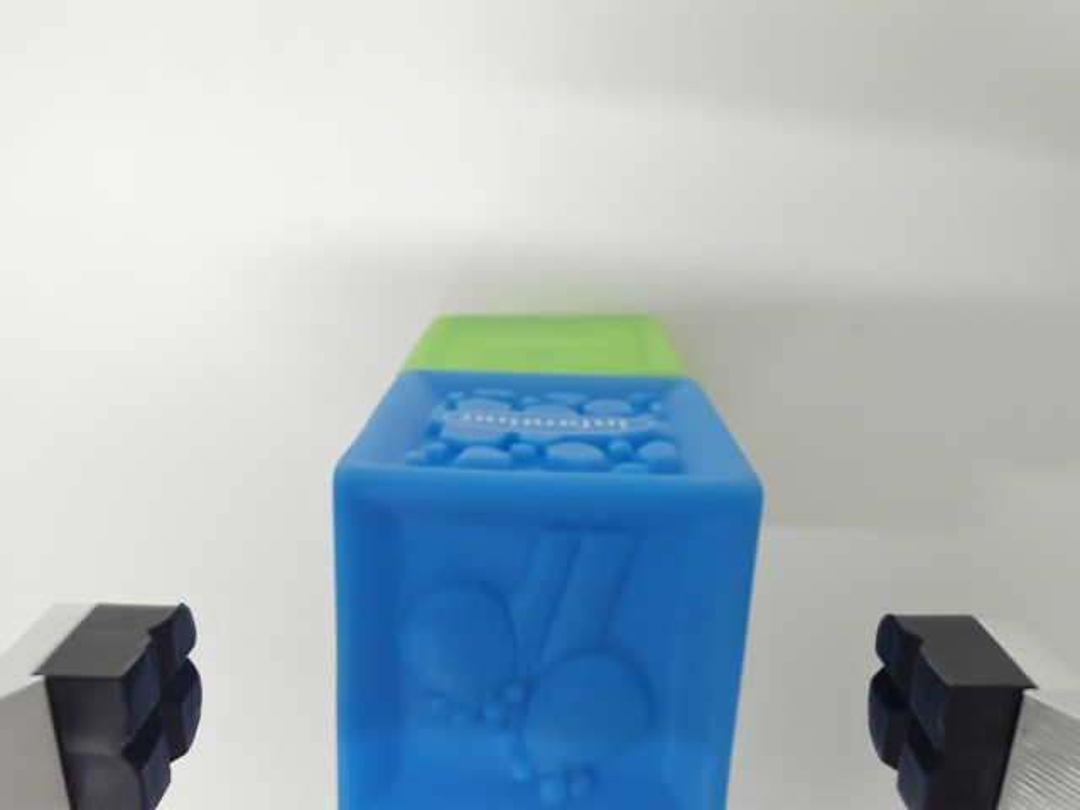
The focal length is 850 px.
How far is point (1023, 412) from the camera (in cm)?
21.6
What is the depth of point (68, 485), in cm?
22.3
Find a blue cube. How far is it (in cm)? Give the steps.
Pixel: (549, 530)
Opposite edges: (338, 590), (750, 590)
Span in the image = 750 − 338 = 412 px
Physical span ≈ 5.3 cm
Distance = focal length × physical span ÷ span in the image = 850 × 5.3 ÷ 412 = 10.9 cm
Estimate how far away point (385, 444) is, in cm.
11.8
